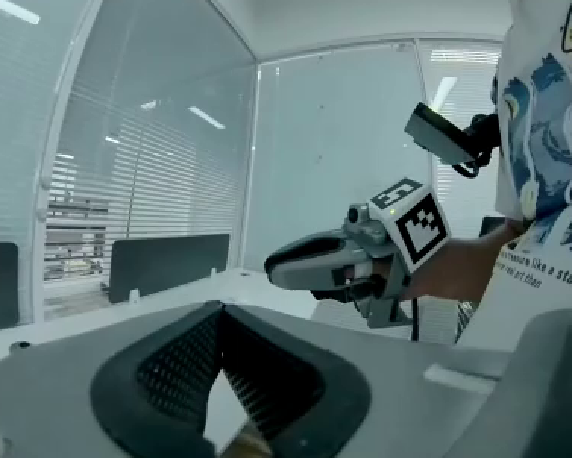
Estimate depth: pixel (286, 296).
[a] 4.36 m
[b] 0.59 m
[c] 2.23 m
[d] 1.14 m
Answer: d
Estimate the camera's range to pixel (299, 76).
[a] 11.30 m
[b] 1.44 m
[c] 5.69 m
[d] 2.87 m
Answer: b
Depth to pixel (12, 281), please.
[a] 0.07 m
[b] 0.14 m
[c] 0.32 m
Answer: c
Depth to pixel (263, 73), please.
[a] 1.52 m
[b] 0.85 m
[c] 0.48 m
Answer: a
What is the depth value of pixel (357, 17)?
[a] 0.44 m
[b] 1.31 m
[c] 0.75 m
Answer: b
